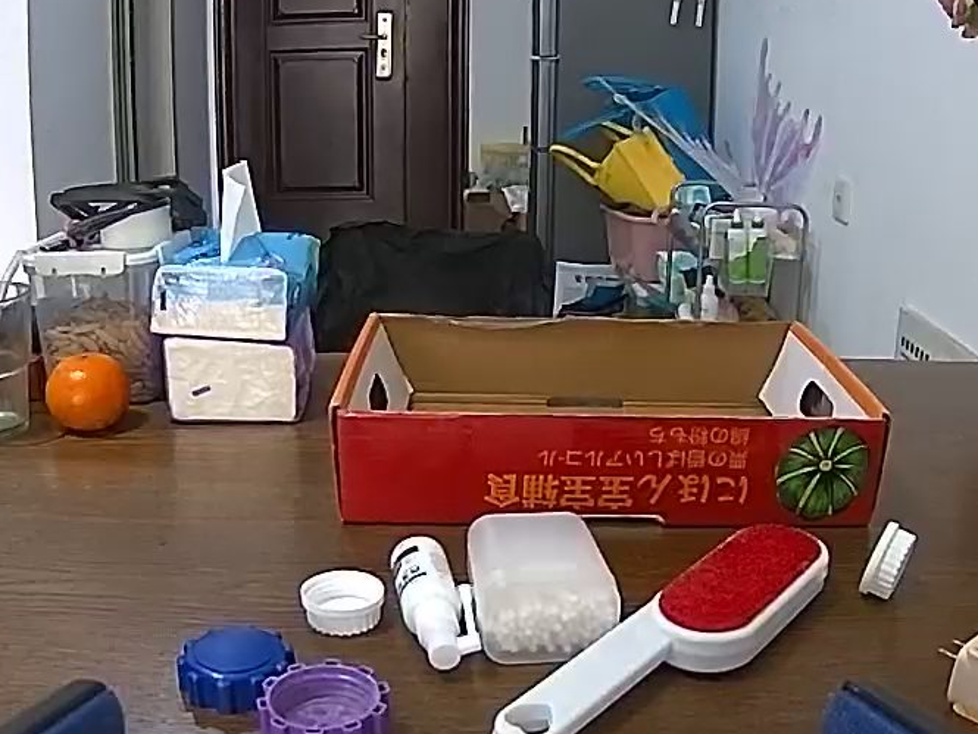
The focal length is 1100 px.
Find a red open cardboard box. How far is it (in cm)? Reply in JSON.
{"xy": [609, 455], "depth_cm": 62.8}
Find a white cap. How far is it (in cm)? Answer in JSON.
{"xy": [340, 602], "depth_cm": 54.4}
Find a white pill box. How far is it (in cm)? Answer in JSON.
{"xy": [539, 583], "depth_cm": 50.1}
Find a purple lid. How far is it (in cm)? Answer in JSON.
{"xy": [325, 712], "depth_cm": 45.6}
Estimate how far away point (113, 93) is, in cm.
358.7
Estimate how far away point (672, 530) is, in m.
0.65
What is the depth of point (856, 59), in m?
2.07
